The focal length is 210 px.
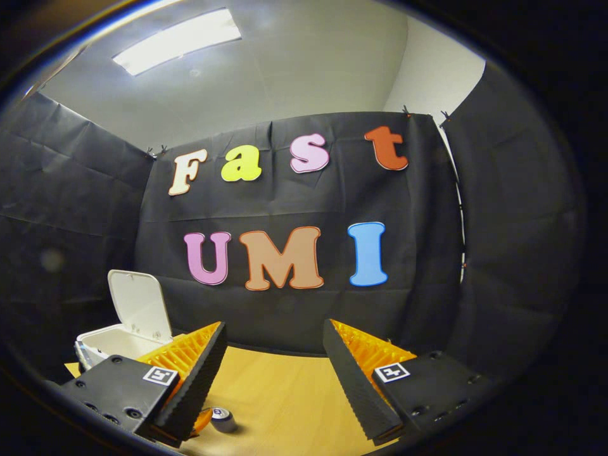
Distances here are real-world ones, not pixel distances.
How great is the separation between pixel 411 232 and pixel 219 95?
187.5 centimetres

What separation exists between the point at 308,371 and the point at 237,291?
0.49 metres

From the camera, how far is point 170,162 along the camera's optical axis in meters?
1.22

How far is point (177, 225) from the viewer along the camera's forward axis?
39.68 inches

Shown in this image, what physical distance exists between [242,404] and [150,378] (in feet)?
1.89

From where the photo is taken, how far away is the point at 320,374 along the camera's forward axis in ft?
1.81

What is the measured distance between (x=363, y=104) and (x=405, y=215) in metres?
1.23

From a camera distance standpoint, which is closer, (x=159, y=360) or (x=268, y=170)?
(x=159, y=360)

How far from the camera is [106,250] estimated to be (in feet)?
2.56

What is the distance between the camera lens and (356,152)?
95.9cm

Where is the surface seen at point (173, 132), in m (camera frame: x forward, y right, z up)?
(1.658, -1.282, 1.194)

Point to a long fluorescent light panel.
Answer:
(177, 40)

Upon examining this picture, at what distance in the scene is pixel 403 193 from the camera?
2.785 ft

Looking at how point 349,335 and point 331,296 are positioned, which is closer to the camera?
point 349,335

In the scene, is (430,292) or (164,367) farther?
(430,292)

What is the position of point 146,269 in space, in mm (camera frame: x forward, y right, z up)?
(959, -930, -262)

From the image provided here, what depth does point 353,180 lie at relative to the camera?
0.91 m

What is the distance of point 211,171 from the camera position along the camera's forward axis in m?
1.09
